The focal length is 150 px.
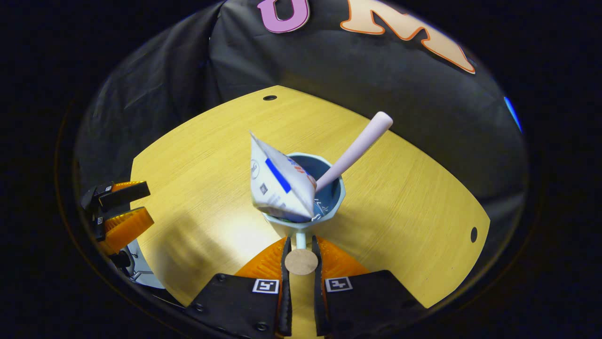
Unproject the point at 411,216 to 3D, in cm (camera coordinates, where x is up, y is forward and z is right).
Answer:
(-9.0, 21.3, 20.2)

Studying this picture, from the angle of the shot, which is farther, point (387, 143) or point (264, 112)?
point (264, 112)

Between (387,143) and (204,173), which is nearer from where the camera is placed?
(204,173)

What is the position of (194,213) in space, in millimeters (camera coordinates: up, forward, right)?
(-87, 230, -207)

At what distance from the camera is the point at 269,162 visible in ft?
0.261

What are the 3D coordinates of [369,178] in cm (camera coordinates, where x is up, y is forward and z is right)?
(-1.2, 27.3, 13.2)

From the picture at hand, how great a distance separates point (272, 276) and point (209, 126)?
1.662 ft

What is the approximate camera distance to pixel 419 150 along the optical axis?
32.7 centimetres

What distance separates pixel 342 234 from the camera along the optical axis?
211mm

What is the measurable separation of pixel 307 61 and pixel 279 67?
150 mm

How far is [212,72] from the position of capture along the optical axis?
63.6 cm

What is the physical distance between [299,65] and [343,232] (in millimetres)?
568

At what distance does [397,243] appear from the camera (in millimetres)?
186

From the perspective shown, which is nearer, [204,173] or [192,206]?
[192,206]

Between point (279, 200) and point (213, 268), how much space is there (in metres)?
0.227

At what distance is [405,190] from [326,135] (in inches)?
9.15

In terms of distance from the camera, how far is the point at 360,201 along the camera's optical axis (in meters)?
0.245

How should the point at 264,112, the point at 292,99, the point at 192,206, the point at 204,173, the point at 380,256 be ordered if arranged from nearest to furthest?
the point at 380,256, the point at 192,206, the point at 204,173, the point at 264,112, the point at 292,99

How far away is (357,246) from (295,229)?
154 millimetres

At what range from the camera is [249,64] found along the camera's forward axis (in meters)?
0.499

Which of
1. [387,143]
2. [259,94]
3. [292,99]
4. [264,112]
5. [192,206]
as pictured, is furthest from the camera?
[259,94]

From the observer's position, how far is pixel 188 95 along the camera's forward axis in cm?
63.2

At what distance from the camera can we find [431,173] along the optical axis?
27.2cm
